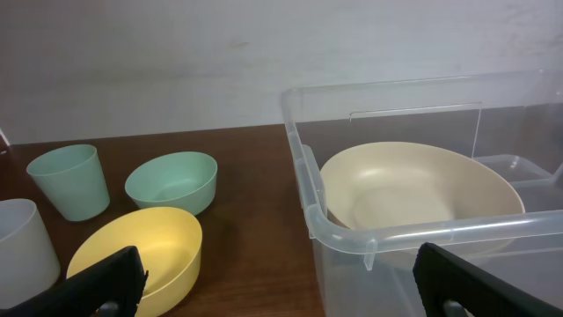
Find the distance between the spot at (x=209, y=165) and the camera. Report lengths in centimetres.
About 41.0 centimeters.

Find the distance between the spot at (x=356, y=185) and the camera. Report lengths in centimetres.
About 37.3 centimeters.

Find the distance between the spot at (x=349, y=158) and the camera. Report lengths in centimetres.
About 37.8 centimeters.

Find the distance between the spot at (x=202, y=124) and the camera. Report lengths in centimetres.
About 61.7 centimeters.

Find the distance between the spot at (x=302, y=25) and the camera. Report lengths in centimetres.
About 53.4 centimeters.

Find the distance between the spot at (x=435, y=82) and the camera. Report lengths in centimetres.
About 38.0 centimeters.

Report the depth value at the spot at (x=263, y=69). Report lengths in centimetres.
About 56.8 centimeters.

